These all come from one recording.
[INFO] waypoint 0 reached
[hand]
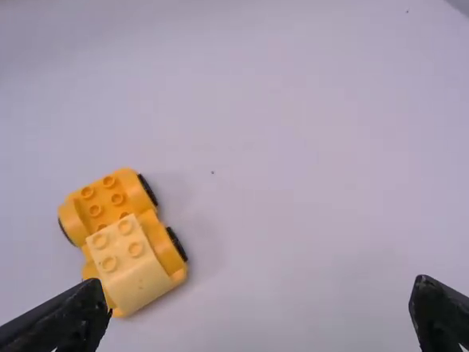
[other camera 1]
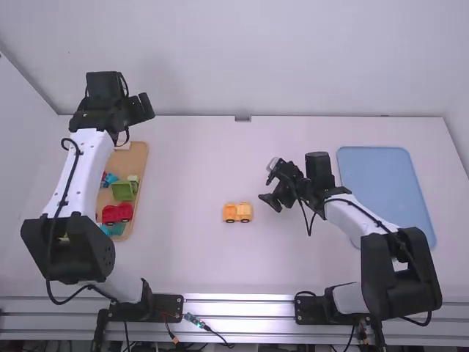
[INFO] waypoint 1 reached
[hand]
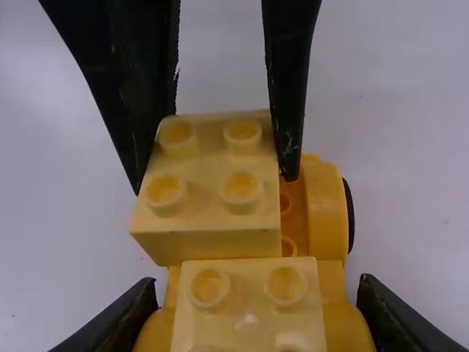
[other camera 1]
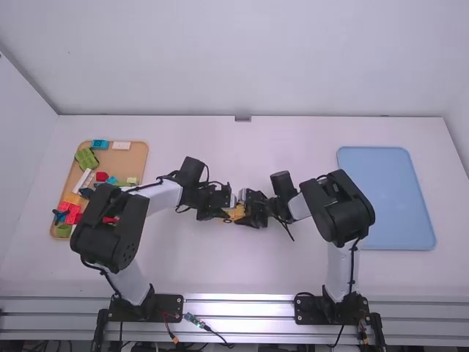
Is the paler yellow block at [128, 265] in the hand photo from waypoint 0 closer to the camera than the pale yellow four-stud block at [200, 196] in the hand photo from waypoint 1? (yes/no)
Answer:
no
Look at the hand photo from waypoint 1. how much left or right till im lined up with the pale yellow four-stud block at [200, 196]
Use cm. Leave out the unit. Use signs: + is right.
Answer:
-1.3
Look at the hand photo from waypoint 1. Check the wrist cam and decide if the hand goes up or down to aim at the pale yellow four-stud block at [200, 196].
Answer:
up
